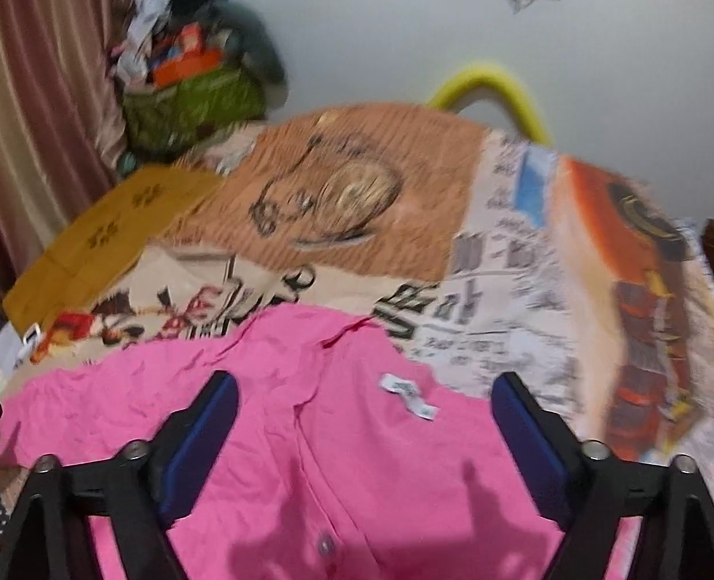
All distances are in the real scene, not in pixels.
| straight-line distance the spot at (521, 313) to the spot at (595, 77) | 114.4 centimetres |
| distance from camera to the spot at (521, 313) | 26.7 centimetres |
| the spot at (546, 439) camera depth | 7.2 centimetres |
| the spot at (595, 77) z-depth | 83.7 centimetres |
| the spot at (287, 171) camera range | 56.2 centimetres |
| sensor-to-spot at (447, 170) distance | 49.2 centimetres |
